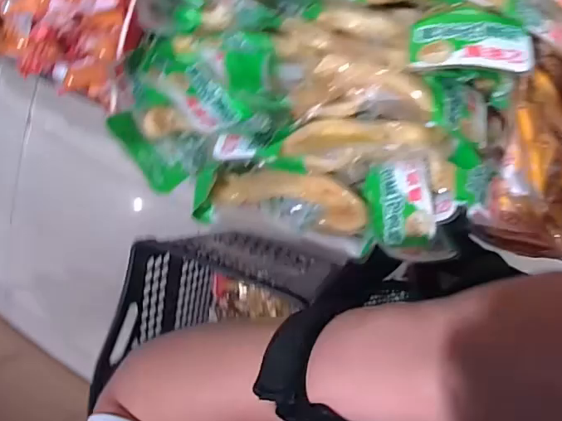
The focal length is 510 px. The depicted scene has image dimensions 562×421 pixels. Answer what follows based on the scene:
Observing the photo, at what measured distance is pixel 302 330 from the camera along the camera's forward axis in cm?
21.1

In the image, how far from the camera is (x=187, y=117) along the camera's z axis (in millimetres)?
373

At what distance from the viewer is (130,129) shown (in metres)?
0.36

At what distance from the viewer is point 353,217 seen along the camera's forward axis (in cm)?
36.9

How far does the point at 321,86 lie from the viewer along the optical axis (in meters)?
0.33

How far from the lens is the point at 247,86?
331mm

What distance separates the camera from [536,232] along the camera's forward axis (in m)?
0.34

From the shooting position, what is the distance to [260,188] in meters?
0.37

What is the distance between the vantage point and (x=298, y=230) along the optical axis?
369 millimetres
